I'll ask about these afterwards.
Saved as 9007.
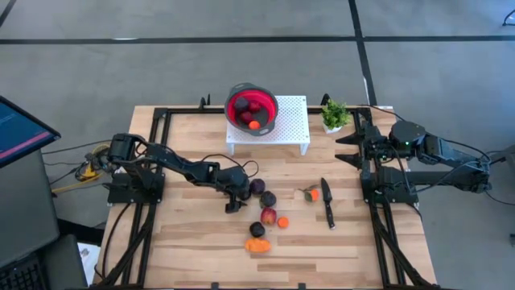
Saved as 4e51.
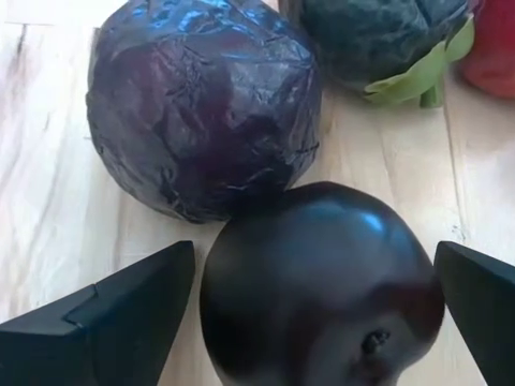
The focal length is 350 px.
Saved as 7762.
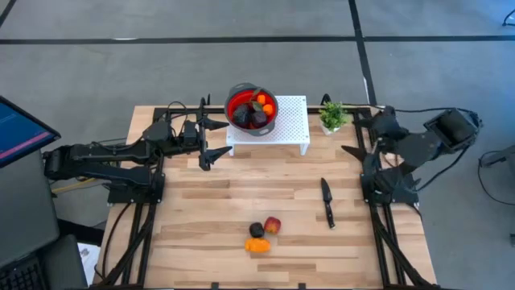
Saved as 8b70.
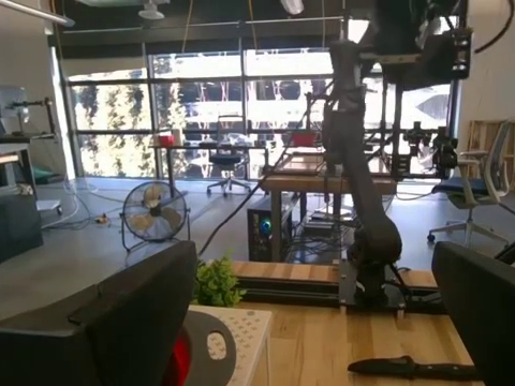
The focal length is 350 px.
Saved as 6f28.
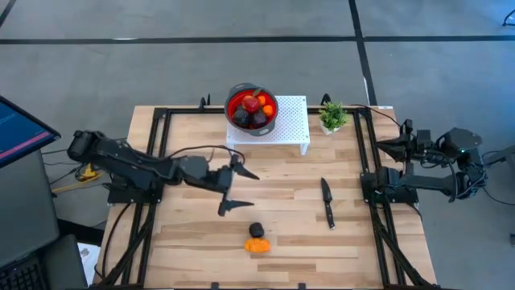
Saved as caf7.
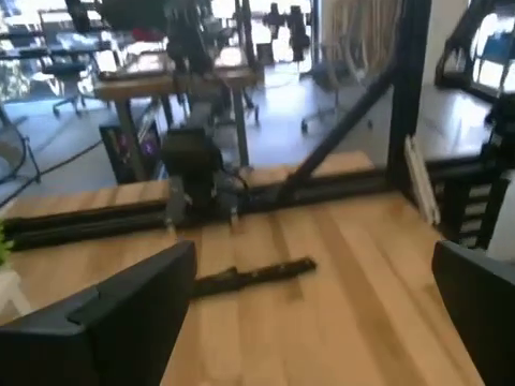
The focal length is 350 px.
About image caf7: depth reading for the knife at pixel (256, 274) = 46.7 centimeters
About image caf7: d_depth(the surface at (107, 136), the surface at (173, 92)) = 62.7 centimeters
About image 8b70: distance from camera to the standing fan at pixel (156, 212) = 321.3 centimeters
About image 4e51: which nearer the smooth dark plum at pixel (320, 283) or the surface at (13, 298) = the smooth dark plum at pixel (320, 283)
